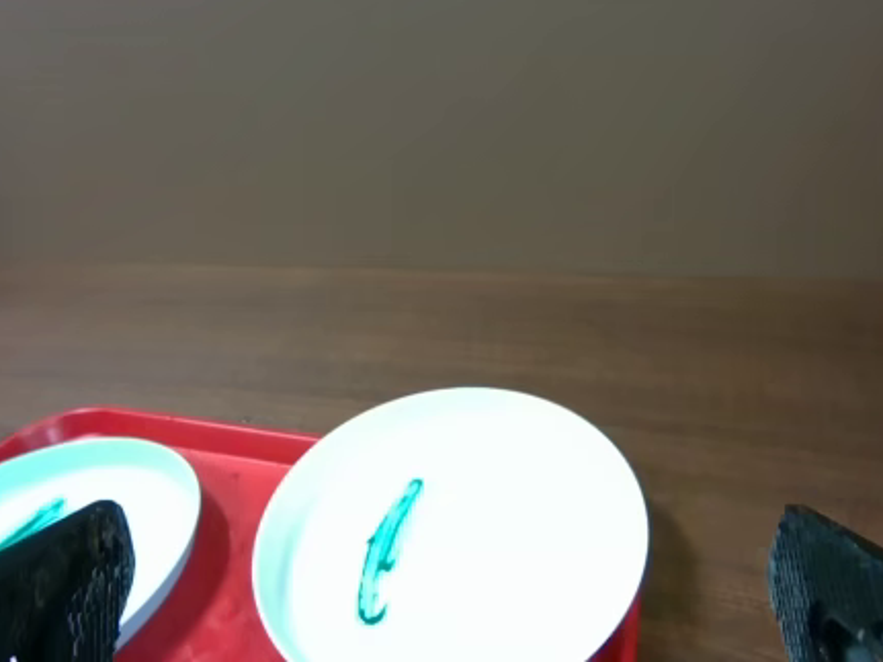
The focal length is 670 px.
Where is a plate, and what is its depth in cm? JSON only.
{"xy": [449, 548], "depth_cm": 32.3}
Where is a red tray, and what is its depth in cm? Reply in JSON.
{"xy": [203, 628], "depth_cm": 30.5}
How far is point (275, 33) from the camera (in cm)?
61.5
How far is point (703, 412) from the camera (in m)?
0.42
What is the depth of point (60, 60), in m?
0.69
